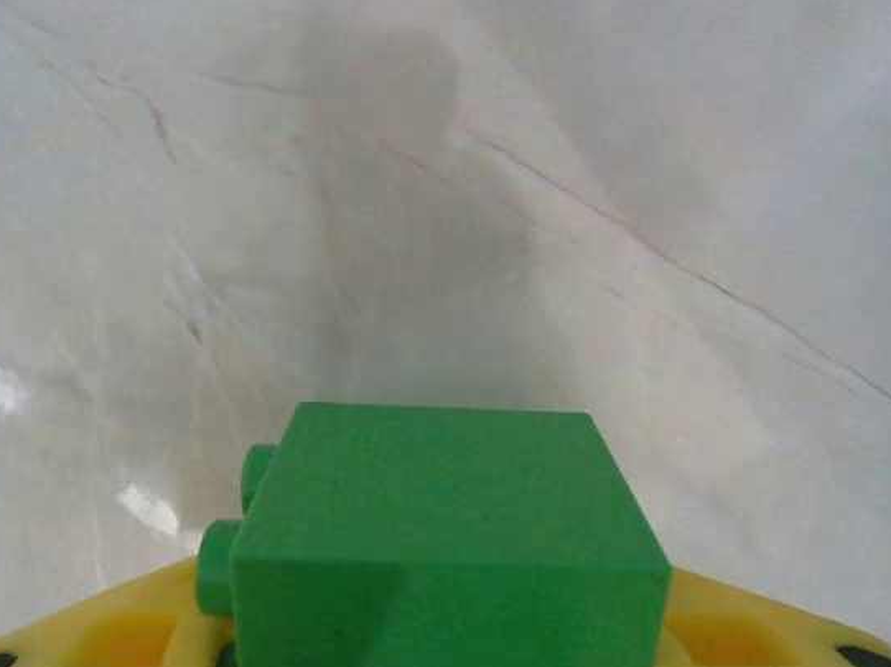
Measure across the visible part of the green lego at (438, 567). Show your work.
Real size ≈ 4.5 cm
Edge pixels: (198, 567), (669, 567)
Size in pixels = 669 − 198 = 471 px
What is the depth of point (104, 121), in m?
0.08
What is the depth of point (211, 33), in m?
0.08
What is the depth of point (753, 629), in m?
0.07
